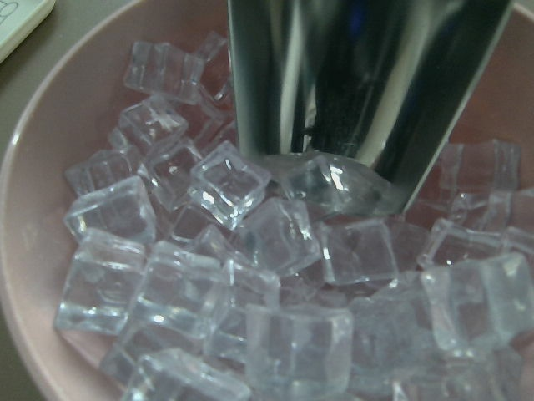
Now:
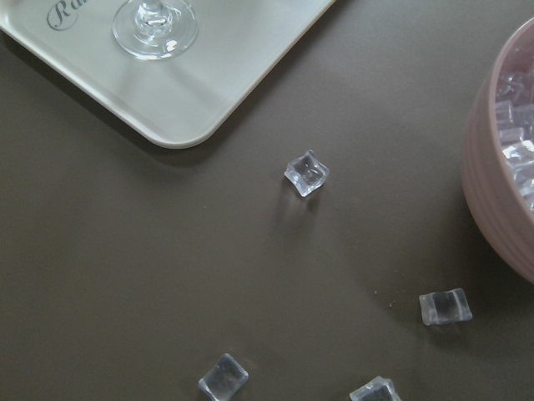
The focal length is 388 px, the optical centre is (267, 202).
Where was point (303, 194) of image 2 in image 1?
out of view
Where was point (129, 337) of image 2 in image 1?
out of view
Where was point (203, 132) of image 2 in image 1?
out of view
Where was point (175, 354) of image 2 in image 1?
out of view
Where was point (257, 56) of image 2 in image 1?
out of view
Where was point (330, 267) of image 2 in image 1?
out of view
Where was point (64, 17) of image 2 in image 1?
out of view
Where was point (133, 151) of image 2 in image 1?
out of view
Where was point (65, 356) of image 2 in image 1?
out of view
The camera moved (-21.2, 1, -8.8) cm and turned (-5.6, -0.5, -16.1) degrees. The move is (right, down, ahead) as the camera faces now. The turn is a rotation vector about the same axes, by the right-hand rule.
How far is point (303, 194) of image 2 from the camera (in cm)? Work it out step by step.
Match in image 1: out of view, so can't triangulate
Depth by eye ≈ 28.0 cm
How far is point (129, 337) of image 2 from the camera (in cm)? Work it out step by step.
Match in image 1: out of view, so can't triangulate
Depth by eye ≈ 23.7 cm
